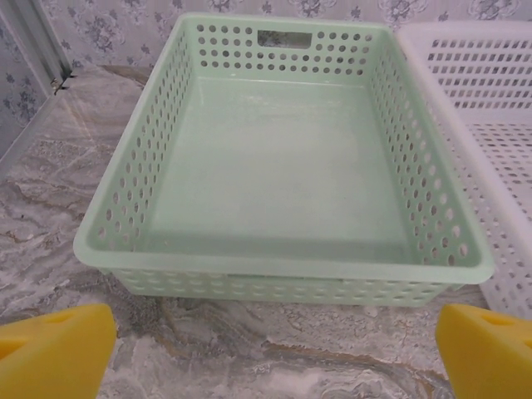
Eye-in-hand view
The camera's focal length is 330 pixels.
Prompt: In this picture, how far from the camera is the light green basket at [279, 170]?
A) 0.344 metres
B) 0.232 metres
Response: A)

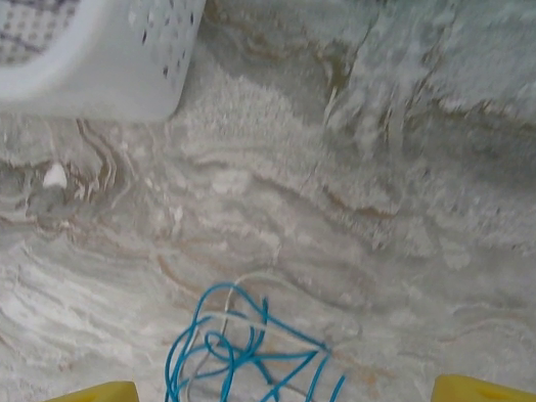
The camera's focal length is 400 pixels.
Prompt: In this picture, how far from the camera is the white basket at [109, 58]?
A) 0.094 metres
B) 0.287 metres
C) 0.164 metres
D) 0.054 metres
Response: C)

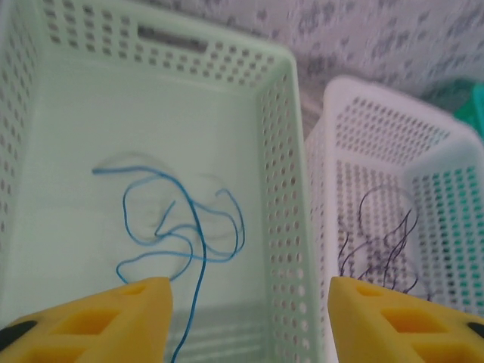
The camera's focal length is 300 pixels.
Prompt: In this picture, how far from the camera is the white basket at [376, 138]?
A) 0.238 metres
B) 0.391 metres
Response: B)

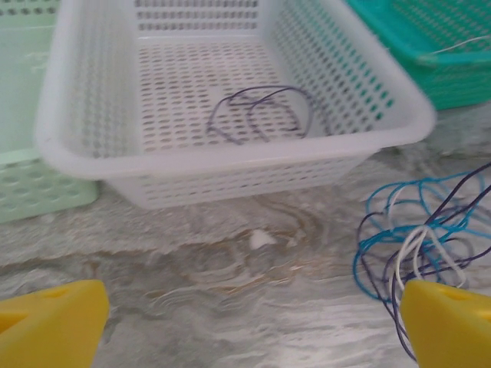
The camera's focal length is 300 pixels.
Prompt: In this picture, how far from the camera is the white basket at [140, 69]?
A) 1.391 metres
B) 0.717 metres
C) 0.370 metres
Response: C)

